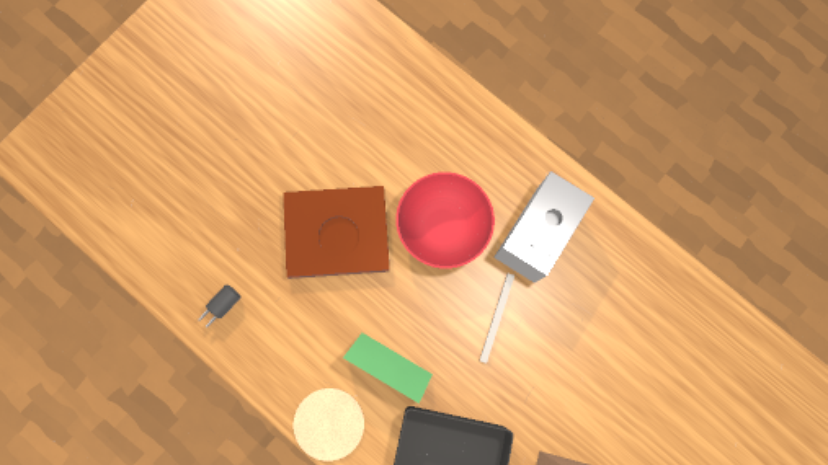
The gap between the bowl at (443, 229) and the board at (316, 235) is 2.0 centimetres.
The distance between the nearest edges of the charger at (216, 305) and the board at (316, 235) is 6.3 centimetres.
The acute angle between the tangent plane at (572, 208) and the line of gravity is 90 deg.
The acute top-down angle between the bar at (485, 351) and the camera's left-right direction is 71 deg.
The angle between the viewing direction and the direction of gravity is 12 deg.
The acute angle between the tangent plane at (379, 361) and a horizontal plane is 56 deg.
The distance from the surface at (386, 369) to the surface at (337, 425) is 9.7 centimetres.
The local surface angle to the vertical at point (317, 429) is 90 deg.
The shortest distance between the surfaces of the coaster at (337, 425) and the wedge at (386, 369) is 3.7 centimetres.
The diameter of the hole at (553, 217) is 2.2 centimetres.
